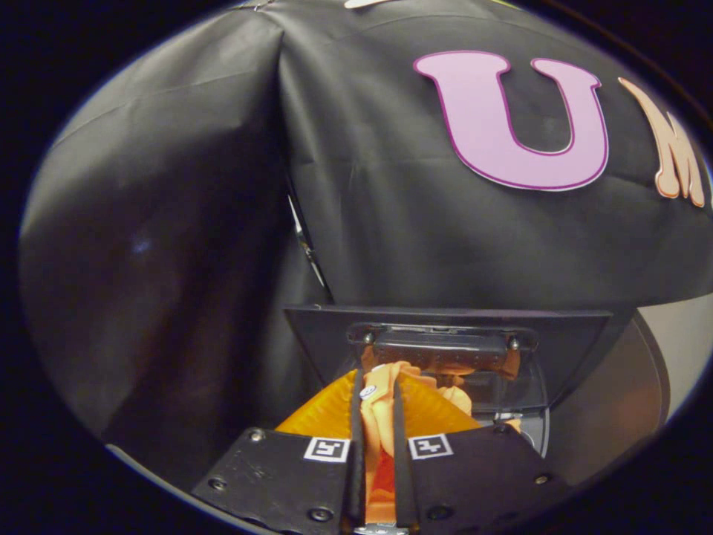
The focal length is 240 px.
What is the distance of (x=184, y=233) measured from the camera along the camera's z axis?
0.218 meters

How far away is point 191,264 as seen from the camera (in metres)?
0.233

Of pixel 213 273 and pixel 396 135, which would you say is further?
pixel 396 135

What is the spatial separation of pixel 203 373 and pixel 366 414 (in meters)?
0.279

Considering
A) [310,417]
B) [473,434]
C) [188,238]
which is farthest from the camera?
[188,238]

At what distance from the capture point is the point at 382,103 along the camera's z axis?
0.305 meters

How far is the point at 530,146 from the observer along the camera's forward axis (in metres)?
0.254

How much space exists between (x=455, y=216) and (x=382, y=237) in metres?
0.137

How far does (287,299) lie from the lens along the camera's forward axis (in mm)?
370

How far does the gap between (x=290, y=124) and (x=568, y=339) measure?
1.479ft

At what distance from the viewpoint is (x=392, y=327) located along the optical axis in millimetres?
218

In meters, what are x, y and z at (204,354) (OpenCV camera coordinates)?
(-0.203, 0.127, 0.255)

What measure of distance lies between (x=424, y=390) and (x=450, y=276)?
35.5 centimetres

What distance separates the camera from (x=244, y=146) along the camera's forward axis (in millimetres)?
245

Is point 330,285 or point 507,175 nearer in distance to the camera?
point 507,175

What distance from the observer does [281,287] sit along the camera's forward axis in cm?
35.7

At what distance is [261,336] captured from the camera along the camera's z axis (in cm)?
33.5

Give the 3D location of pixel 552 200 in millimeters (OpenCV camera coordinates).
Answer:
(308, -130, 280)

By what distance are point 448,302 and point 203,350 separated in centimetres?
43.5

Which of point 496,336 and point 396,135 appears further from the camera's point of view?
point 396,135

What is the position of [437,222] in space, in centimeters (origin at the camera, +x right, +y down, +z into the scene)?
(13.9, -9.0, 39.7)

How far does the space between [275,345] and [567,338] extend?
38.8 centimetres

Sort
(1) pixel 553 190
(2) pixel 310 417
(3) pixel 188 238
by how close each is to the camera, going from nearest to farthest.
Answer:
(2) pixel 310 417
(3) pixel 188 238
(1) pixel 553 190
